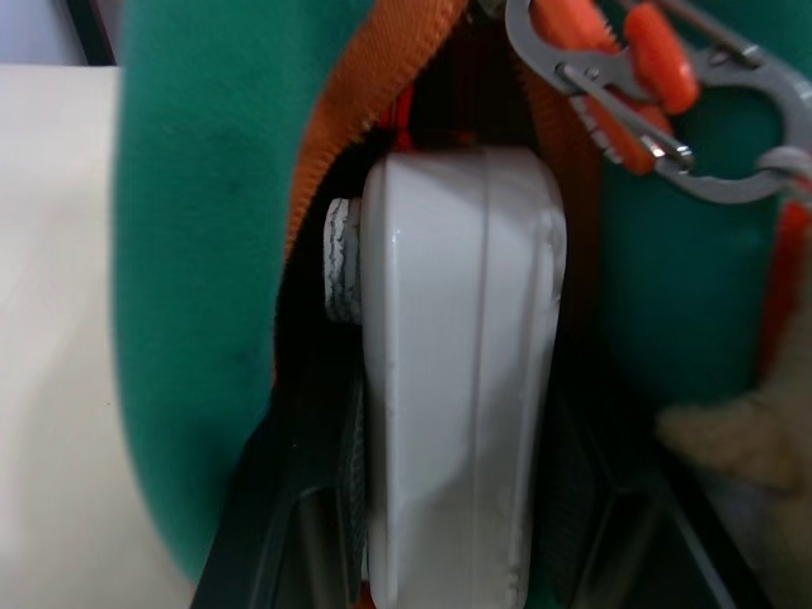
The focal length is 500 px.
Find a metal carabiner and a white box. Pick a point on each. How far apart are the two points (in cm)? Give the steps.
Metal carabiner: at (609, 103), depth ≈ 6.1 cm
White box: at (463, 382), depth ≈ 6.7 cm
Difference in the image plane ≈ 3.9 cm
Depth difference = 6.7 − 6.1 = 0.6 cm
Straight-line distance = √(difference in the image plane² + depth difference²) = √(3.9² + 0.6²) = 3.9 cm
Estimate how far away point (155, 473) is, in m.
0.07
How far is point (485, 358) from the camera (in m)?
0.07
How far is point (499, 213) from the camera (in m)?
0.06
